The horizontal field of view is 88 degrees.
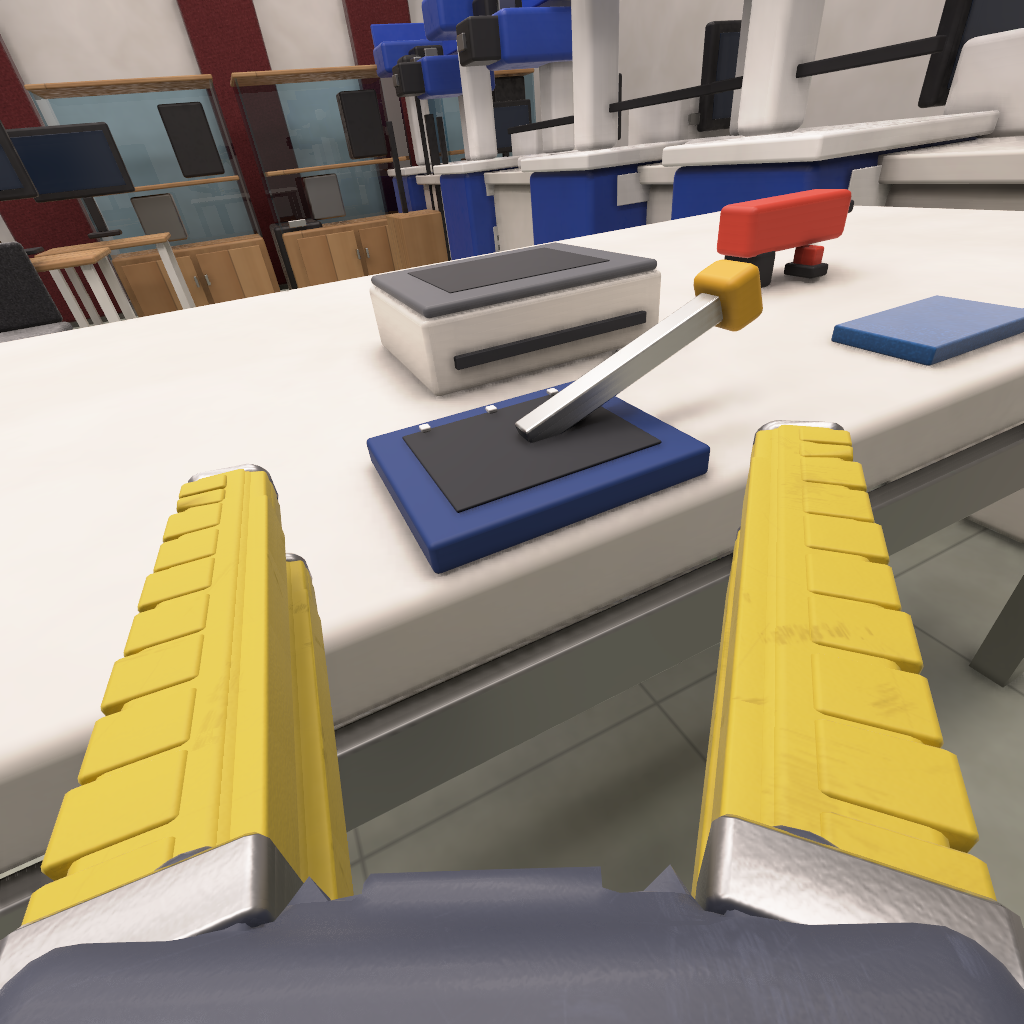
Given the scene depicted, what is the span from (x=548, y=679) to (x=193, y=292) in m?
5.089

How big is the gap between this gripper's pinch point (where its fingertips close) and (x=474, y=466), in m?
0.138

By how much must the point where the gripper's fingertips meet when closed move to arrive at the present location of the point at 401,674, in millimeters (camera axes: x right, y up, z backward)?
(-52, -76, -99)

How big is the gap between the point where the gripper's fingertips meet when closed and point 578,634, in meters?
0.155

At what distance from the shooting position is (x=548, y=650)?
27.6 centimetres

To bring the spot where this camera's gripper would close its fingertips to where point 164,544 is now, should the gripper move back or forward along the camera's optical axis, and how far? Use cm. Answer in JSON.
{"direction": "back", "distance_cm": 3.9}

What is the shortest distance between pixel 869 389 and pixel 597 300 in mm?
212

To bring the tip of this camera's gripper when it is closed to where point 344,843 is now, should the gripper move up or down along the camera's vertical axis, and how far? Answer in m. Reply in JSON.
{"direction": "down", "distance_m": 0.061}

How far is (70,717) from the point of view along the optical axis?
195mm

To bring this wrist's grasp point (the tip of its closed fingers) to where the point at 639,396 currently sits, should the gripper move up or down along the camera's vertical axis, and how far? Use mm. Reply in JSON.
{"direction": "up", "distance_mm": 84}

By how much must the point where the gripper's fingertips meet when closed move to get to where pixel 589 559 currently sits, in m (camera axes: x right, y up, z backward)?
(0.039, -0.024, -0.118)

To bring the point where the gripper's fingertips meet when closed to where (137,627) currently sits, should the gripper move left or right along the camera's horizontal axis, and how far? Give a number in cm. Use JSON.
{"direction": "left", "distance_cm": 6.3}

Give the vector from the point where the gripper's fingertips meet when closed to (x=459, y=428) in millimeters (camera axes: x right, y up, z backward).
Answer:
(-32, 51, -176)

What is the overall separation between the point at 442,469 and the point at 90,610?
17.7 cm

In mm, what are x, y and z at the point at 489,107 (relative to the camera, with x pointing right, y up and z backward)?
(-142, 2554, -3318)

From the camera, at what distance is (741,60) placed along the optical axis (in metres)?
1.761

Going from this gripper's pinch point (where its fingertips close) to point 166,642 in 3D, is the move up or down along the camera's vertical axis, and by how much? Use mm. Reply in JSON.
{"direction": "down", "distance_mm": 22}

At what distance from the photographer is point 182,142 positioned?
3.915 metres

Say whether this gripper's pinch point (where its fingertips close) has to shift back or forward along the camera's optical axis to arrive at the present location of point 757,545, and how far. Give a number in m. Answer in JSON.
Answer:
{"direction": "back", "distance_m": 0.055}

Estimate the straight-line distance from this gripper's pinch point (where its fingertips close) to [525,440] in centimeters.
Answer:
15.9
